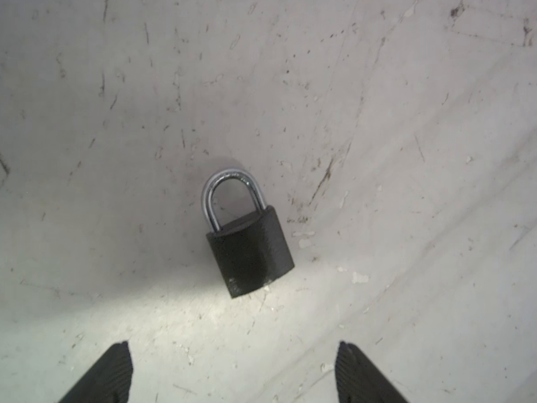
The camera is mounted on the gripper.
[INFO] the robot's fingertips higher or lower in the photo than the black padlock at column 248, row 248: lower
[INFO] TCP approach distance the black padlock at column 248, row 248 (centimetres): 4.2
